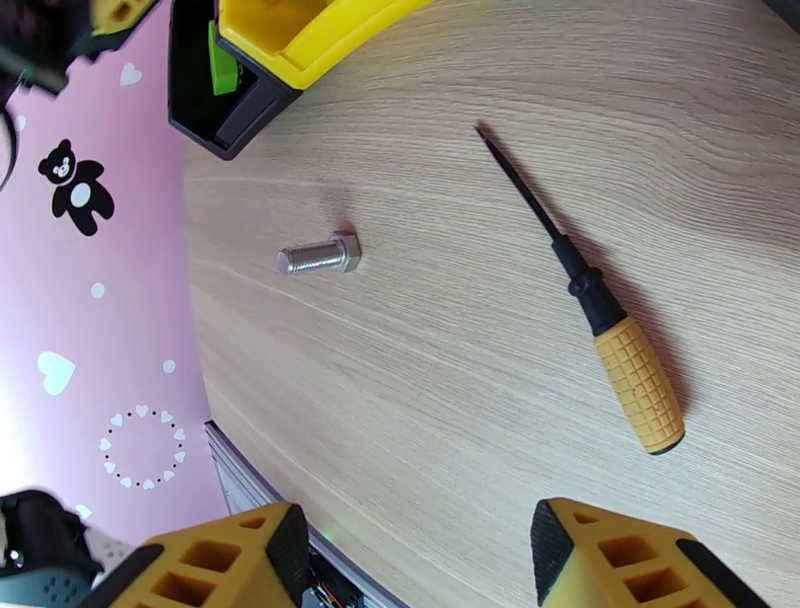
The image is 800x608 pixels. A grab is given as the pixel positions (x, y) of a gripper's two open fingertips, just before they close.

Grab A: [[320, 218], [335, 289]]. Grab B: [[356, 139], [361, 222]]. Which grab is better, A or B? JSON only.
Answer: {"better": "A", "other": "misses"}

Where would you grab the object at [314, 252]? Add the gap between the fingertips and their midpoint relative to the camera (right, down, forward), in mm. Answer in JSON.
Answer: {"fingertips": [[324, 215], [331, 291]], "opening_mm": 46, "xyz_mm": [-51, -36, 248]}

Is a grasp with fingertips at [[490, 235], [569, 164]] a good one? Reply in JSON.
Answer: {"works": false, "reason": "slips"}

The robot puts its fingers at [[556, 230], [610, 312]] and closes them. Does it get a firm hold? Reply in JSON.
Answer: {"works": false, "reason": "too_narrow"}

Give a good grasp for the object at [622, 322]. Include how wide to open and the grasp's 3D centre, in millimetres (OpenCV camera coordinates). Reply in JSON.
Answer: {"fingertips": [[556, 302], [625, 255]], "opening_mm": 38, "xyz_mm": [71, -14, 160]}

